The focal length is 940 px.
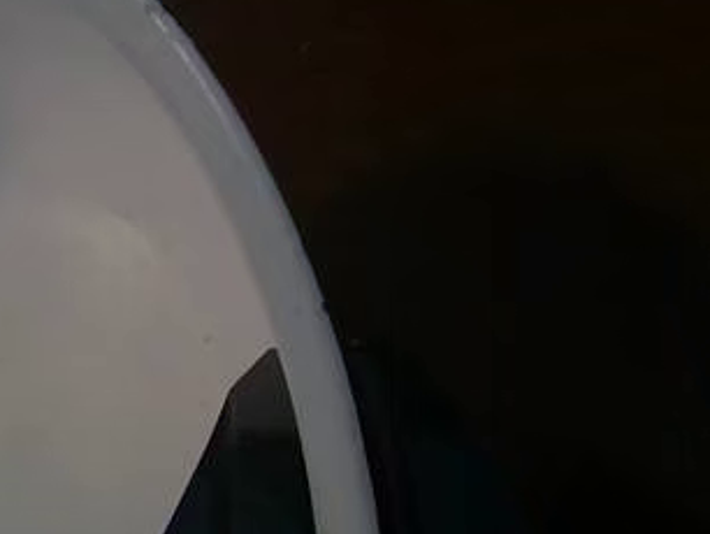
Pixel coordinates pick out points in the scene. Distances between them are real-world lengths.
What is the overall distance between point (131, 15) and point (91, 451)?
7.4cm

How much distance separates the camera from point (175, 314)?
0.400 feet

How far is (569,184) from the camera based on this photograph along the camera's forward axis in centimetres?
15.7

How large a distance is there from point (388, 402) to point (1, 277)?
0.247 feet

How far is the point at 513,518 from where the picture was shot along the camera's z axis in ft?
0.258

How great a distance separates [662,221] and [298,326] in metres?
0.090

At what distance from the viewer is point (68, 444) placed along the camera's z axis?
13.1cm

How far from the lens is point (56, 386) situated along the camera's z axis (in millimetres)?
131

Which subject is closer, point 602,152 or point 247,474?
point 247,474

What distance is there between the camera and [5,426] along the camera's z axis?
135 millimetres

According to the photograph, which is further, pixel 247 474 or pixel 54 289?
pixel 54 289

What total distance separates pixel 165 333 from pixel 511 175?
0.071 m

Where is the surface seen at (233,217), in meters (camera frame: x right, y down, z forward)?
(-0.010, -0.004, 0.074)

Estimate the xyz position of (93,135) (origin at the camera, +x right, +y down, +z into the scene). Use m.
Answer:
(-0.033, -0.017, 0.116)

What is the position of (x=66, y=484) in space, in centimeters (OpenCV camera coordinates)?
(-4.1, 3.1, 13.1)

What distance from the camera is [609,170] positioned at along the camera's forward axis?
154 mm

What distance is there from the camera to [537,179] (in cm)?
16.1

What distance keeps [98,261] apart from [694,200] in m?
0.086

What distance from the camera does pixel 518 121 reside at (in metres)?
0.167

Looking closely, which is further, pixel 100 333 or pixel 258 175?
pixel 100 333
